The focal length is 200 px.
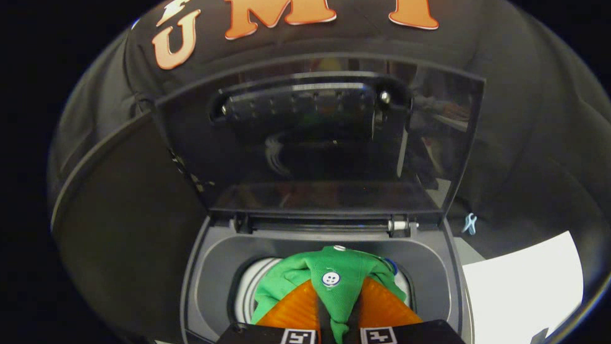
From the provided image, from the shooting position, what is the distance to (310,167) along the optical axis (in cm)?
23.9

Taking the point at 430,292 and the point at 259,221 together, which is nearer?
the point at 430,292

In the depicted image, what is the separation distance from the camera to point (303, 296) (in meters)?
0.099

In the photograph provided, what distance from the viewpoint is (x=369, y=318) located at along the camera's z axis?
0.233 ft

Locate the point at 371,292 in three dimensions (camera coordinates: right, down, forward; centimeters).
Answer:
(3.8, 8.2, 9.6)

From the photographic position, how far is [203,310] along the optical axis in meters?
0.199

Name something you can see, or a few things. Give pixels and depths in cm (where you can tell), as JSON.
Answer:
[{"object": "pale ribbed washing machine drum", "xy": [247, 292], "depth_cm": 28.1}, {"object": "dark glossy see-through washer lid", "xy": [321, 144]}]

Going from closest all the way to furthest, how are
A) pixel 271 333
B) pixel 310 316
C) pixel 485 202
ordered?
pixel 271 333, pixel 310 316, pixel 485 202

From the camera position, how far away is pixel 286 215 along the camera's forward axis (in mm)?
291

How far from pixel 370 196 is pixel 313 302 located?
0.181 m

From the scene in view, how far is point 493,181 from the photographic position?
0.654 metres

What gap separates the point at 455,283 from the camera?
0.164 metres

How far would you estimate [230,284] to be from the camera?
28.3cm

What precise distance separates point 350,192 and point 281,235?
0.125 metres

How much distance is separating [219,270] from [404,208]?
0.308m

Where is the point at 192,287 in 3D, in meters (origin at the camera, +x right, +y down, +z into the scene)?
(-0.189, 0.191, 0.228)

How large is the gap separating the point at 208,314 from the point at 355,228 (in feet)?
0.904

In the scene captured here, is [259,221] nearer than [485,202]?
Yes
